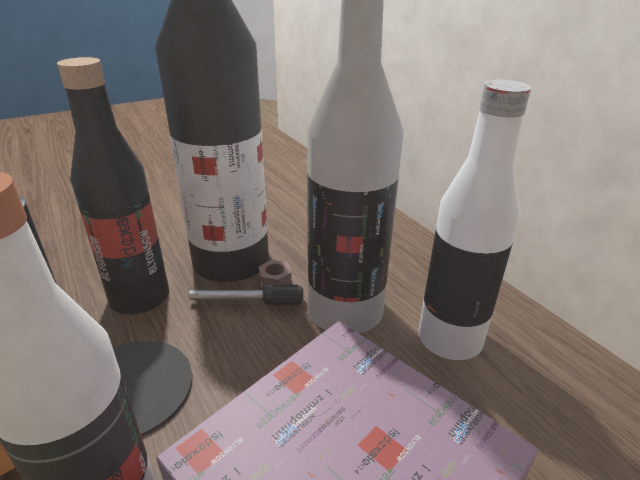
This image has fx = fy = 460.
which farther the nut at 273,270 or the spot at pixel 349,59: the nut at 273,270
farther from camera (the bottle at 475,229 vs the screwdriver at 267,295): the screwdriver
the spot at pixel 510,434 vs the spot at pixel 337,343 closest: the spot at pixel 510,434
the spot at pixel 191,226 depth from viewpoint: 0.47 m
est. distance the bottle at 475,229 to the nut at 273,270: 0.24 m
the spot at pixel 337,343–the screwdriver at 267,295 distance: 0.12 m
